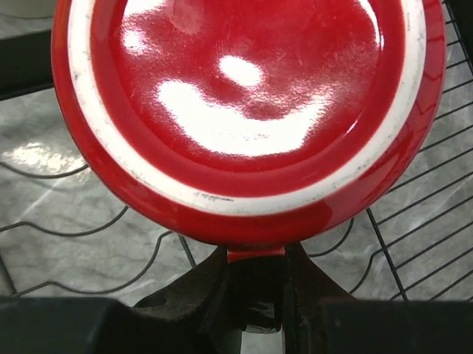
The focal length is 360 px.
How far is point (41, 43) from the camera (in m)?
0.168
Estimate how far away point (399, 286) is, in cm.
26.3
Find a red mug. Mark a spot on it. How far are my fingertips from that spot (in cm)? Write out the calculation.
Where the fingertips would meet: at (263, 236), depth ~ 14.9 cm
Red mug: at (248, 106), depth ~ 7.3 cm
Ahead = object depth - fingertip depth = 7.3 - 14.9 = -7.6 cm
Right of the fingertips ~ 0.0 cm
Down from the fingertips ~ -3.6 cm
Distance = sqrt(ahead**2 + right**2 + down**2) = sqrt((-7.6)**2 + 0.0**2 + (-3.6)**2) = 8.4 cm
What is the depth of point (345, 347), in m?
0.032
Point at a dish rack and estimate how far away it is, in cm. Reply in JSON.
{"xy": [465, 230], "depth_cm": 29.1}
